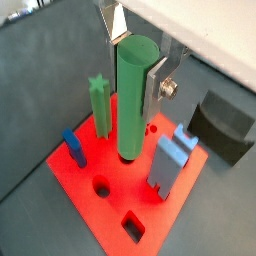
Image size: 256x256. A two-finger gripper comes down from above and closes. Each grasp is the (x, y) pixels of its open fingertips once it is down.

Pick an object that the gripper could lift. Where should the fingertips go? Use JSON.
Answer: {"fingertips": [[66, 159], [83, 142]]}

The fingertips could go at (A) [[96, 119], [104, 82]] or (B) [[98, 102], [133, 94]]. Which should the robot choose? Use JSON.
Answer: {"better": "A", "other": "finger_hits_object"}

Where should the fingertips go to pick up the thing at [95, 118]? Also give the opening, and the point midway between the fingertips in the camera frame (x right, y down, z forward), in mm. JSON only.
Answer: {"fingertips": [[85, 102], [116, 97]], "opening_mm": 56, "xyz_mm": [-43, -39, 280]}

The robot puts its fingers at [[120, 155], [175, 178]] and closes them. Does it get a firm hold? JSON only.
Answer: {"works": false, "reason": "finger_hits_object"}

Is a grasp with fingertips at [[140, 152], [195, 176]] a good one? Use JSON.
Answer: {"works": true}

